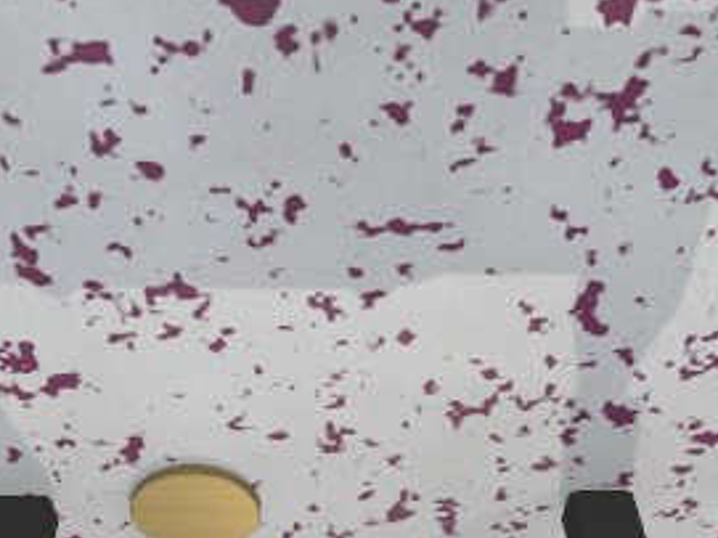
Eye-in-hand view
Prompt: Say the depth of the coin seen at (194, 507). No need to be exact. Say it as you would aloud.
Response: thirteen centimetres

Prompt: How far away from the viewer does the spot at pixel (117, 401) sit? No need to be exact. Say it as you would aloud.
Response: twelve centimetres

Prompt: The spot at pixel (393, 451) and the spot at pixel (99, 109): which is further from the camera?
Response: the spot at pixel (393, 451)

Prompt: Let me know the depth of the spot at pixel (353, 353). No need to be exact. Say it as you would aloud.
Response: twelve centimetres

Prompt: If I drew a straight line from the coin seen at (194, 507) to the spot at pixel (99, 109), how long would it be? No need to be exact. Say it as you would aloud.
Response: six centimetres

